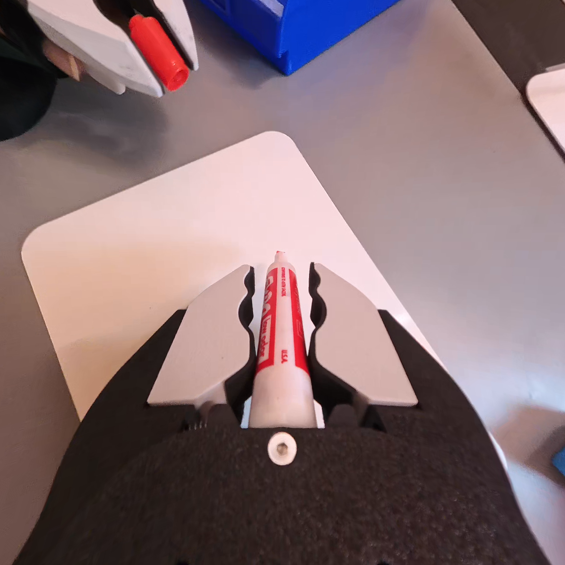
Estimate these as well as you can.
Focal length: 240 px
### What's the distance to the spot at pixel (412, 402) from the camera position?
0.062 m from the camera.

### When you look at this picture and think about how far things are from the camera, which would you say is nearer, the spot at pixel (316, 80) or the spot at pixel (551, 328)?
The spot at pixel (551, 328) is closer to the camera.

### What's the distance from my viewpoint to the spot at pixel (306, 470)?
0.046 m from the camera.

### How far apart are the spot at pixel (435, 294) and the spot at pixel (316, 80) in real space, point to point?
The distance is about 0.230 m.

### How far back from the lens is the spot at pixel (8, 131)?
Its depth is about 0.194 m.

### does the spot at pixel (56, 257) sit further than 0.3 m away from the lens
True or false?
false

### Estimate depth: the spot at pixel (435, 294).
Approximately 0.188 m.

